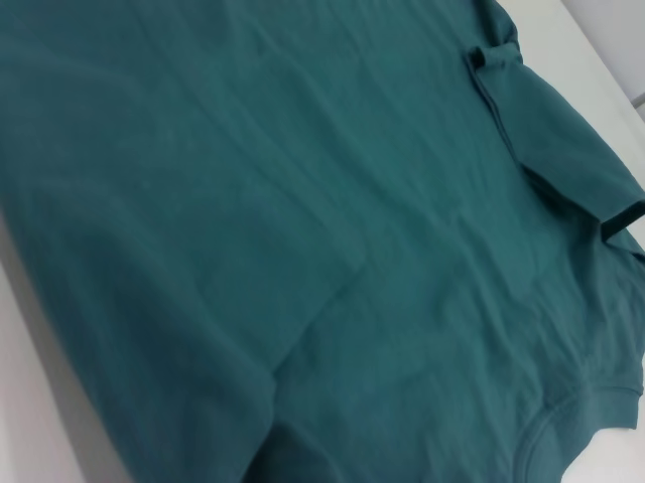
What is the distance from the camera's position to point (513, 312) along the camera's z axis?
1.132ft

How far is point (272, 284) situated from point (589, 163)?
309 millimetres

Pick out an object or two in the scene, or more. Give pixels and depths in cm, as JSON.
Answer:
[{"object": "collar", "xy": [565, 413], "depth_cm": 33.0}, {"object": "shirt", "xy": [252, 201], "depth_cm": 25.7}]

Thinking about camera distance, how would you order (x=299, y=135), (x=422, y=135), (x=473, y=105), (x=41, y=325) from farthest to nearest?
(x=473, y=105)
(x=422, y=135)
(x=299, y=135)
(x=41, y=325)

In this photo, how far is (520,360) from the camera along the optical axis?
12.85 inches

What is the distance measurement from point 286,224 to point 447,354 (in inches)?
3.95

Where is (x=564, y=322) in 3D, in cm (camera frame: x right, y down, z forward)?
(15.1, 4.7, 37.5)

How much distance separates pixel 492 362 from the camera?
310 millimetres

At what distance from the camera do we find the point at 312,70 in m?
0.334

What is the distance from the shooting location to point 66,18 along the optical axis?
24.1 cm

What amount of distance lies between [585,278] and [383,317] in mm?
212

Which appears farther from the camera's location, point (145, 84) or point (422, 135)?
point (422, 135)

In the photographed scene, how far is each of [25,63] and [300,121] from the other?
0.424 feet

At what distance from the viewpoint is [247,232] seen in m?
0.247

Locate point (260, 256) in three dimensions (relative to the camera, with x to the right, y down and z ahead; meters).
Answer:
(-0.022, 0.004, 0.245)

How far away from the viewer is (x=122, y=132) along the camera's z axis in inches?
9.10

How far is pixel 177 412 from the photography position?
191 millimetres

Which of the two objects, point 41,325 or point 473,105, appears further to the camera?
point 473,105
